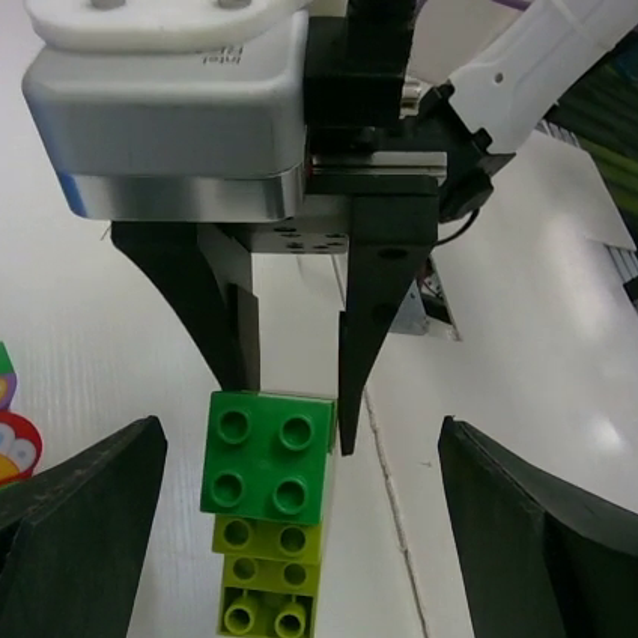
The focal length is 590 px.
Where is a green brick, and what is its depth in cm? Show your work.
Pixel: (268, 443)
Edge pixels: (261, 520), (273, 396)
Apparent span = √((273 − 261)² + (520 − 396)²) = 125 px
Real span ≈ 3.2 cm
Depth = focal length × real span / apparent span = 590 × 3.2 / 125 = 15.1 cm
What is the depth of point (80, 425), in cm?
34.9
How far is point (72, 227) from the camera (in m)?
0.409
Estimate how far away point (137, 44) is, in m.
0.084
